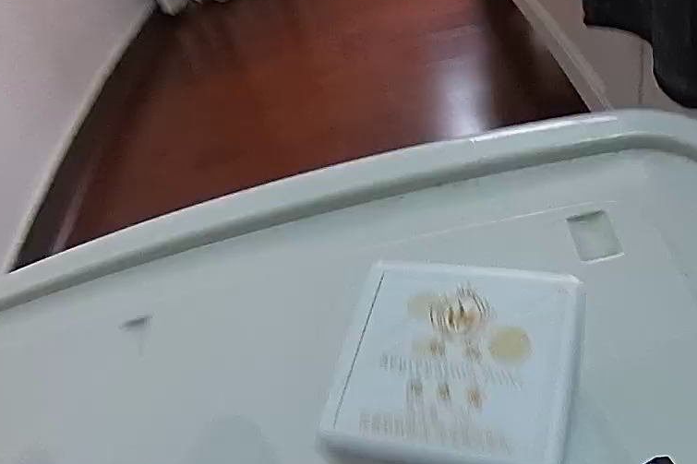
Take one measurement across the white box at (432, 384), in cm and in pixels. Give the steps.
True size ≈ 6.0 cm
Edge pixels: (336, 370), (571, 405)
Apparent size = √((571 - 336)² + (405 - 370)²) = 238 px
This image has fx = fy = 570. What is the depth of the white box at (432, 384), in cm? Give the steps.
Depth = focal length · true size / apparent size = 570 · 6.0 / 238 = 14.4 cm
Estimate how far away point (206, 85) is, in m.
1.24
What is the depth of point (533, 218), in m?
0.24
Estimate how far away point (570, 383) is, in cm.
13.4
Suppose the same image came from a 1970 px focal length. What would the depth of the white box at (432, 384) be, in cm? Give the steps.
Depth = focal length · true size / apparent size = 1970 · 6.0 / 238 = 49.7 cm
